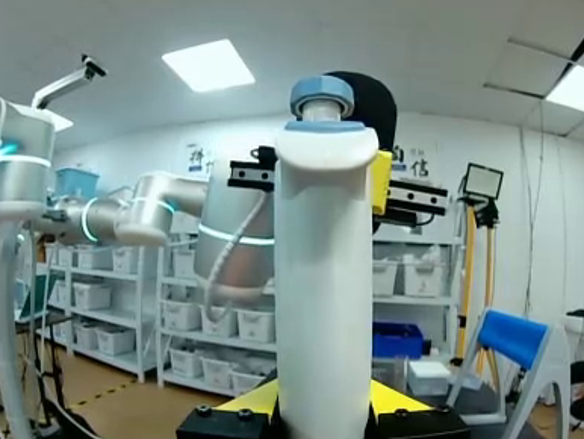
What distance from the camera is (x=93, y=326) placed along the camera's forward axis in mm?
2829

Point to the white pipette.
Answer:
[324,336]

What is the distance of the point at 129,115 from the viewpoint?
3160 mm

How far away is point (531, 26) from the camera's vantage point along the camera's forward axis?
1287 mm

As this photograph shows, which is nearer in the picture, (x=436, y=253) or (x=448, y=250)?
(x=436, y=253)

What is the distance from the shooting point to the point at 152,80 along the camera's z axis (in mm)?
2511

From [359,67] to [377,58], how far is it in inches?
7.33

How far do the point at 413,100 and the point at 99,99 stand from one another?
3.072m

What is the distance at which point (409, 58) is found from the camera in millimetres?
2014

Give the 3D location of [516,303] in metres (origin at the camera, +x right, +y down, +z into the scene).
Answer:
(1.960, 0.681, 2.219)

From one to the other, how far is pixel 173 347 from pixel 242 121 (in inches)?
90.74

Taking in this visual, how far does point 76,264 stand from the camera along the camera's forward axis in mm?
2951

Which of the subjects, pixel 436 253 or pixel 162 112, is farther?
pixel 162 112

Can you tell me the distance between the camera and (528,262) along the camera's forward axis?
226.2cm

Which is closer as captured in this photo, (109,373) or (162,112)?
(109,373)

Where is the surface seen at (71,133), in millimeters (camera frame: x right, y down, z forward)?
(-2950, -1242, 3428)

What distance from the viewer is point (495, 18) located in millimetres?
1364

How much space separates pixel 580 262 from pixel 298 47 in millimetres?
3146
